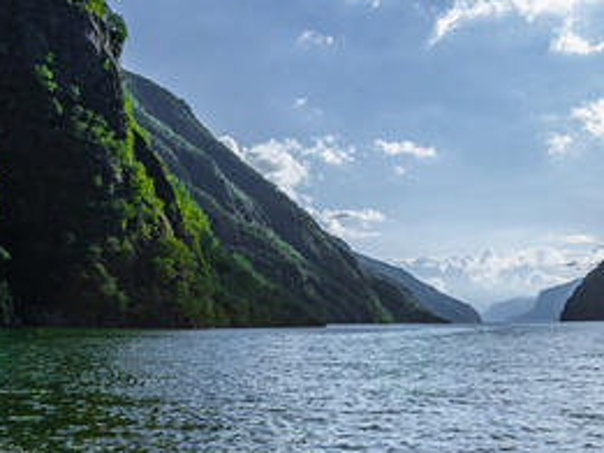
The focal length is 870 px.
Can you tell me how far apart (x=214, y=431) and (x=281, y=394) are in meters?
15.3

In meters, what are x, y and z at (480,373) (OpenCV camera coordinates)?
(13.56, 11.10, 66.70)

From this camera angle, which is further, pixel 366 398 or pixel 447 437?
pixel 366 398

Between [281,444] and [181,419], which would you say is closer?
[281,444]

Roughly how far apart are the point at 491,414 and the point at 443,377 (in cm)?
2258

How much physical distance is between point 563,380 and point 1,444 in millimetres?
42364

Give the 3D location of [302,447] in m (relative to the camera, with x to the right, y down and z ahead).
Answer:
(0.00, 7.28, 29.11)

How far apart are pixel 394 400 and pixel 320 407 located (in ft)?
18.8

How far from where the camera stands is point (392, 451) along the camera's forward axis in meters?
28.7

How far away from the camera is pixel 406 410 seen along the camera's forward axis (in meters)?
41.0

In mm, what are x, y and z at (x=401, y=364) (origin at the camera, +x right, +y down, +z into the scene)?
(8930, 12264, 78639)

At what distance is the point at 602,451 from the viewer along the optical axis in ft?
95.0

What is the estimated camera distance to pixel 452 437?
3203 cm

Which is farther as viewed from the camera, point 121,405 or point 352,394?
point 352,394

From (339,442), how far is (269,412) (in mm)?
8567

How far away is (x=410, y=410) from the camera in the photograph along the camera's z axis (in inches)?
1616

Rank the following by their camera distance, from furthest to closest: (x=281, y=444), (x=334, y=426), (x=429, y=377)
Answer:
(x=429, y=377) > (x=334, y=426) > (x=281, y=444)

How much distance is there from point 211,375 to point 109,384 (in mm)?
11590

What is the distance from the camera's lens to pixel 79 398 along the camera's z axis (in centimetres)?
4045

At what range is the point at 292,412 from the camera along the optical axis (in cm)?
3888

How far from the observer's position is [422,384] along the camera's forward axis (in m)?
55.6

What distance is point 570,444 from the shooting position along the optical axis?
30.5 metres

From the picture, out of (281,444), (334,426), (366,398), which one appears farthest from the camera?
(366,398)
